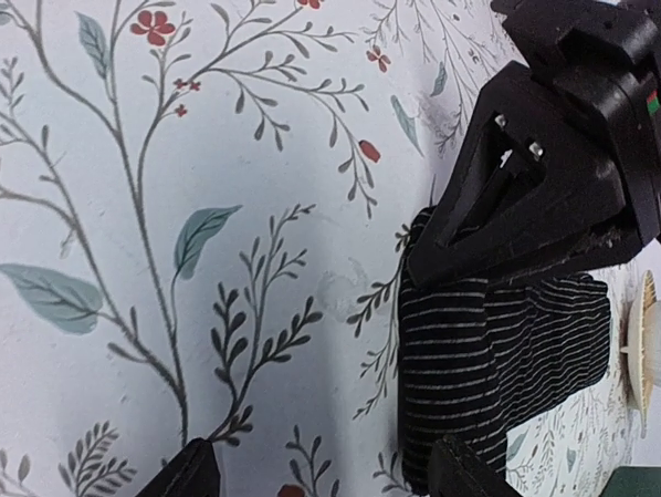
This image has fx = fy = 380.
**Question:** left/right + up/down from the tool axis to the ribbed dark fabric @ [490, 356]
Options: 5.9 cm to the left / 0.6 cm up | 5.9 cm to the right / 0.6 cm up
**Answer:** 5.9 cm to the right / 0.6 cm up

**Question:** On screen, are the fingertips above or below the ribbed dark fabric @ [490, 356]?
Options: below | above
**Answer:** below

